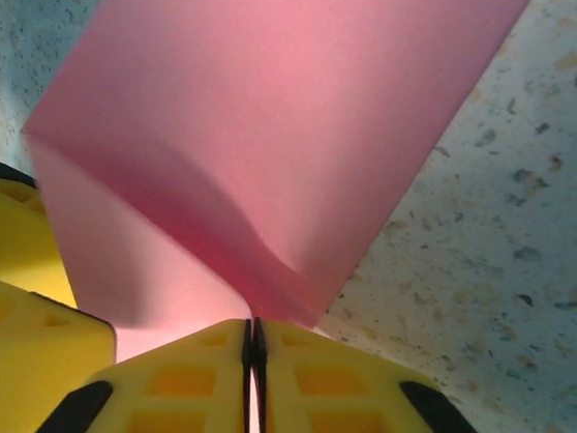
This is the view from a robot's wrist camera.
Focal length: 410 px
Query: How far are the gripper fingertips from the pink sheet at (259, 90)?
Result: 5.7 cm
